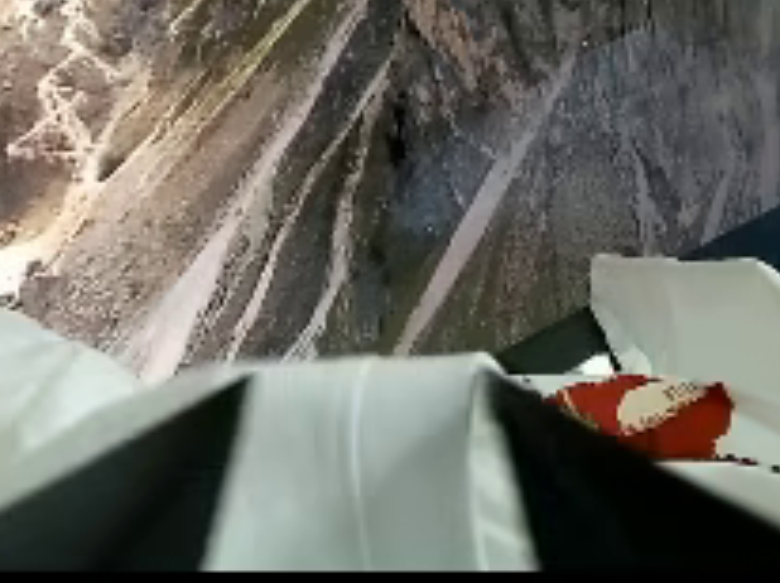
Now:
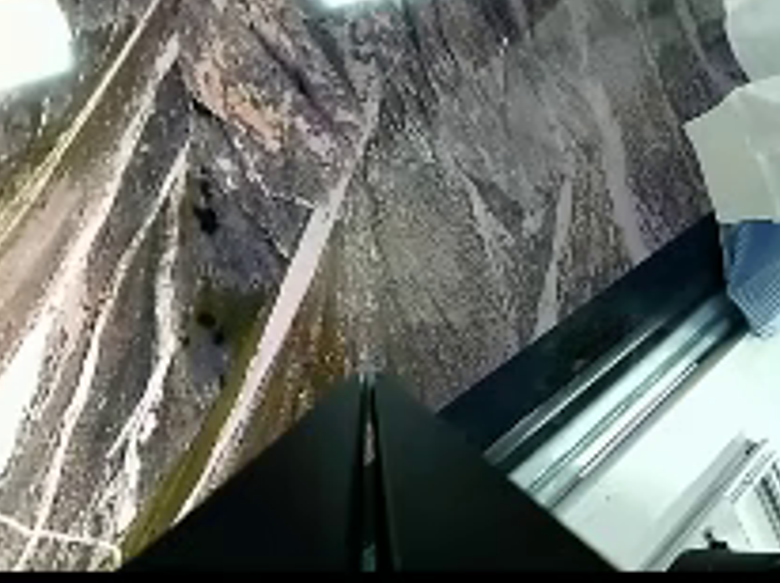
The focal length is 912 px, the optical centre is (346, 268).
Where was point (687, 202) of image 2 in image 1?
out of view
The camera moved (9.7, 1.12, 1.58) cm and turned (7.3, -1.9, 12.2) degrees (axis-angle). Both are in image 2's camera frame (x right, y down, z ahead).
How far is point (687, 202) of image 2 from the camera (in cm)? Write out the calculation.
Same point in image 1: out of view, so can't triangulate
Estimated depth: about 61.7 cm
